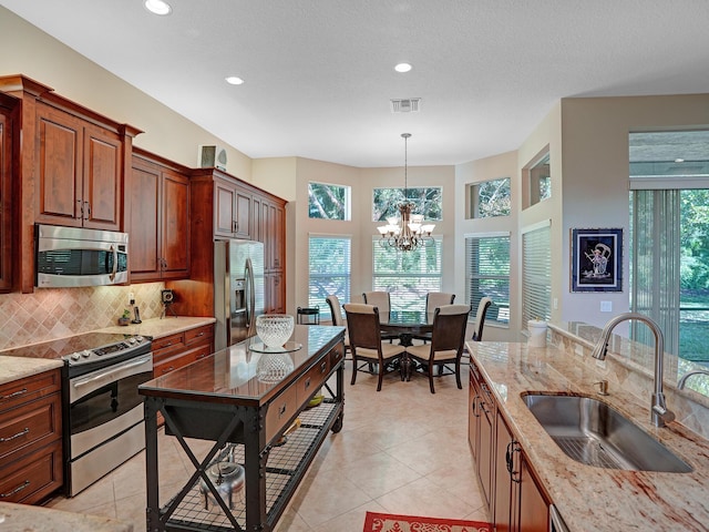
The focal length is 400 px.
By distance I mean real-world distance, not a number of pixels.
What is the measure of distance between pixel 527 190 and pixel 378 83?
308cm

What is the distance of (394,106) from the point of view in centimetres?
436

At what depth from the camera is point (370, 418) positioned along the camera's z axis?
13.0ft

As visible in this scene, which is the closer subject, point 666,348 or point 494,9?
point 494,9

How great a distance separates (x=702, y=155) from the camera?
15.6 feet

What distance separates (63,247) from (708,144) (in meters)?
6.44

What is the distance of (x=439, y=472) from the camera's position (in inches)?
115

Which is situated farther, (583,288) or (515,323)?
(515,323)

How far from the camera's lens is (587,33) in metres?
3.00

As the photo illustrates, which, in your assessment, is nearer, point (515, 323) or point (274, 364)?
point (274, 364)

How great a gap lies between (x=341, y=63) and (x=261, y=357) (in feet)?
8.30

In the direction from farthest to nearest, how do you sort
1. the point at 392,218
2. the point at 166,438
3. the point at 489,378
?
the point at 392,218 > the point at 166,438 > the point at 489,378

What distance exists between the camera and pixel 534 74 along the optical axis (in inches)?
145

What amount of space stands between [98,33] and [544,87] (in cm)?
387

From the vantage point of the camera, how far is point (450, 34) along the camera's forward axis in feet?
9.91

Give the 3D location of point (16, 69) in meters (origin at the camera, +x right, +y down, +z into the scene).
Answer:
(-2.35, -1.37, 2.80)

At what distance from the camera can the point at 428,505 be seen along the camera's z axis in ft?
8.32

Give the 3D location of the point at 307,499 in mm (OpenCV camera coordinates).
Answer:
(-302, 1497, 2590)

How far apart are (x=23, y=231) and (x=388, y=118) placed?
3.64 m

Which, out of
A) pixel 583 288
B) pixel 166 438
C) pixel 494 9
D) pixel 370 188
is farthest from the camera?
pixel 370 188

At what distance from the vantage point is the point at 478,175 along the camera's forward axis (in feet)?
21.6

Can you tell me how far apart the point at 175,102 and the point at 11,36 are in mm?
1592

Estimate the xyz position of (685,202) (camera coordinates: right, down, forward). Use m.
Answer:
(3.81, -0.73, 4.65)
